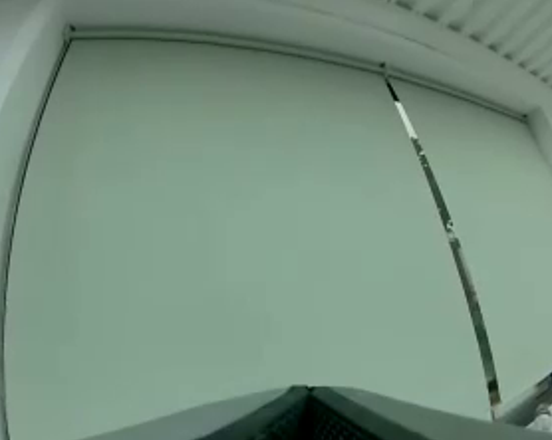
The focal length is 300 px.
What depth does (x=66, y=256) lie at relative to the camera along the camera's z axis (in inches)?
32.82

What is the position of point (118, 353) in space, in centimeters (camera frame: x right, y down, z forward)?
(-45.3, 37.1, 75.5)

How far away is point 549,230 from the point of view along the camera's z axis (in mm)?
1726

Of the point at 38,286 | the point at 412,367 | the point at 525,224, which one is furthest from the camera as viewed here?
the point at 525,224

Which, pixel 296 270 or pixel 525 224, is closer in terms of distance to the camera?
pixel 296 270

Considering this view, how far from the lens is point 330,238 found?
1.127 meters

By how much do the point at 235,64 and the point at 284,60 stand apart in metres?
0.301

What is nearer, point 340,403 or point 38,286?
point 340,403

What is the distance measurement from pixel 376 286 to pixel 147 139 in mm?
1039

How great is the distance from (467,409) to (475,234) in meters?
0.893

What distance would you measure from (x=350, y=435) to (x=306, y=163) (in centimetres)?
123.8

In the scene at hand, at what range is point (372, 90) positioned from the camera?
170.1 centimetres

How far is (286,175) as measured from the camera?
3.960ft

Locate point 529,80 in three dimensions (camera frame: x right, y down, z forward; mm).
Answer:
(2495, -1473, 2300)

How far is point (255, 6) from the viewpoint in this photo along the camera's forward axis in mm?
1422

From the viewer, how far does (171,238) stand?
95.6cm

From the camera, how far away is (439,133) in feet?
5.677

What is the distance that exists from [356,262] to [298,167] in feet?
1.506

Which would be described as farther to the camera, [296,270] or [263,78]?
[263,78]

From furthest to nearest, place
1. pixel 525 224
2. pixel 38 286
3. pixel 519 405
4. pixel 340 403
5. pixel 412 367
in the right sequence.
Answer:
pixel 525 224
pixel 519 405
pixel 412 367
pixel 38 286
pixel 340 403

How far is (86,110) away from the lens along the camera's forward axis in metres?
1.091

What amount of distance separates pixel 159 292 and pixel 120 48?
1211 millimetres

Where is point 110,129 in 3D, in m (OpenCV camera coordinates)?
(-0.640, -0.354, 1.080)
